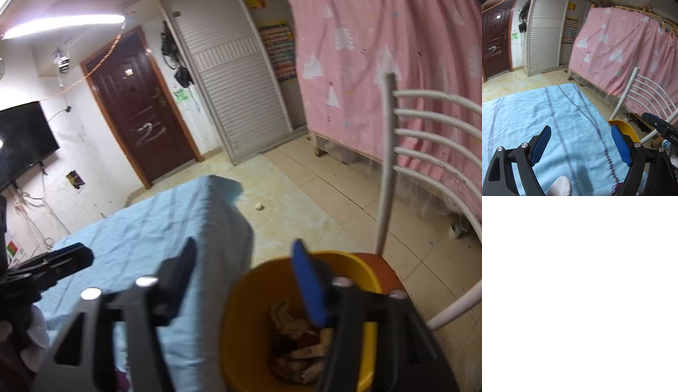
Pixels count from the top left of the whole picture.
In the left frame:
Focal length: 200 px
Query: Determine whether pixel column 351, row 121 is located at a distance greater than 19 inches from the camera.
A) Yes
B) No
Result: A
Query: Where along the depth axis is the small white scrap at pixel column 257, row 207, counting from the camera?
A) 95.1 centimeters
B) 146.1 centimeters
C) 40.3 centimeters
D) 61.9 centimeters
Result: B
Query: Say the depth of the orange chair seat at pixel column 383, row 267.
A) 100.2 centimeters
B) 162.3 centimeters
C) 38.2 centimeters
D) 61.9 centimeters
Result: C
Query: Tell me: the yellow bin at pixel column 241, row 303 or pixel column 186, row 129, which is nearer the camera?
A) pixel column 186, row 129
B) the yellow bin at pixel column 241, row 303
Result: B
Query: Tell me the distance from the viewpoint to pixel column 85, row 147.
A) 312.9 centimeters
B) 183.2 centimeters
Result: B
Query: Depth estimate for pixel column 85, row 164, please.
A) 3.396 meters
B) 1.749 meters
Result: B
